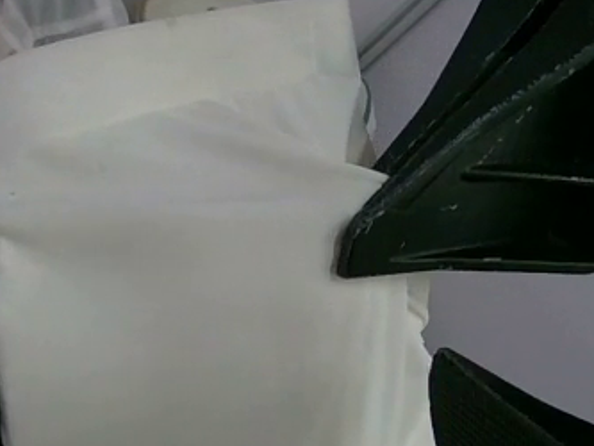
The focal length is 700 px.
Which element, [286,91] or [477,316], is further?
[477,316]

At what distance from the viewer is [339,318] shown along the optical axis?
15.5cm

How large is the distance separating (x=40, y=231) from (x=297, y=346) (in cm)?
5.9

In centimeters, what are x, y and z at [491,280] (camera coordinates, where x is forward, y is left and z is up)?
(89.7, -24.1, -7.4)

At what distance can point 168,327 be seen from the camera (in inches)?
5.46

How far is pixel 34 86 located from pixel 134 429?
6.9cm

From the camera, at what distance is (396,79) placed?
1023mm

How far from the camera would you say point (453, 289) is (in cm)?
92.5

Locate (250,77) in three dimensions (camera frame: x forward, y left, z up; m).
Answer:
(0.158, 0.011, 0.032)

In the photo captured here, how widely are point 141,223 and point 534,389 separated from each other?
80.2 cm

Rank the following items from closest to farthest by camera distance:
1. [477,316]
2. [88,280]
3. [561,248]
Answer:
[88,280]
[561,248]
[477,316]

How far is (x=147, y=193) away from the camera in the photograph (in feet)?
0.449

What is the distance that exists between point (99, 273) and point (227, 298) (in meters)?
0.027

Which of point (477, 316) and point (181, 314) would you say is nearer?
point (181, 314)

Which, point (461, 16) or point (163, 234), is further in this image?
point (461, 16)

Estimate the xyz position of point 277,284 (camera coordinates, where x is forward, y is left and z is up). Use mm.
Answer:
(149, 4, -13)

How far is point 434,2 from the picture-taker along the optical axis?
99.1cm

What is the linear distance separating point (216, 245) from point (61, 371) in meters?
0.040

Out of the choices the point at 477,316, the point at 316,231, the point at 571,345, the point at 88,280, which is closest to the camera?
the point at 88,280

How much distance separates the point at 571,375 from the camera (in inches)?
32.47

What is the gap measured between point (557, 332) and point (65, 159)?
0.803m

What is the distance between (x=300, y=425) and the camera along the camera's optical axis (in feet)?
0.489

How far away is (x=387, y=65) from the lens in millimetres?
1037
